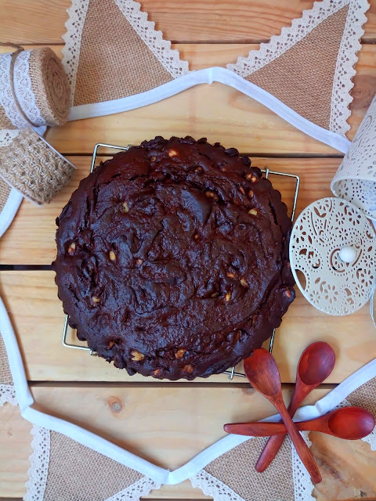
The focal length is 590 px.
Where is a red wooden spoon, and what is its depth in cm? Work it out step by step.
Position in the image: (273, 393)
Endpoints: (253, 352), (319, 482)
Size in the image = √((319 - 253)² + (482 - 352)²) = 146 px
Real size ≈ 15.3 cm
Distance from the camera = focal length · real size / size in the image = 590 · 15.3 / 146 = 61.8 cm
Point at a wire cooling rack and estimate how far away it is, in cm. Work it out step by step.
Position in the image: (266, 175)
Endpoints: (64, 344), (285, 173)
Size in the image = √((285 - 64)² + (344 - 173)²) = 279 px
Real size ≈ 30.3 cm
Distance from the camera = focal length · real size / size in the image = 590 · 30.3 / 279 = 64.1 cm
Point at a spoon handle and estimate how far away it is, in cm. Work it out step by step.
Position in the image: (277, 438)
Endpoints: (259, 472), (297, 384)
Size in the image = √((297 - 259)² + (472 - 384)²) = 96 px
Real size ≈ 10.2 cm
Distance from the camera = focal length · real size / size in the image = 590 · 10.2 / 96 = 62.7 cm
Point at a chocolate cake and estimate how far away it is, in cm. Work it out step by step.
Position in the image: (175, 259)
Endpoints: (135, 372), (215, 144)
Size in the image = √((215 - 135)² + (372 - 144)²) = 242 px
Real size ≈ 22.7 cm
Distance from the camera = focal length · real size / size in the image = 590 · 22.7 / 242 = 55.3 cm
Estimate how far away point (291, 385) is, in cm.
64.8
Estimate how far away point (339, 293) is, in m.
0.596
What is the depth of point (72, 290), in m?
0.561
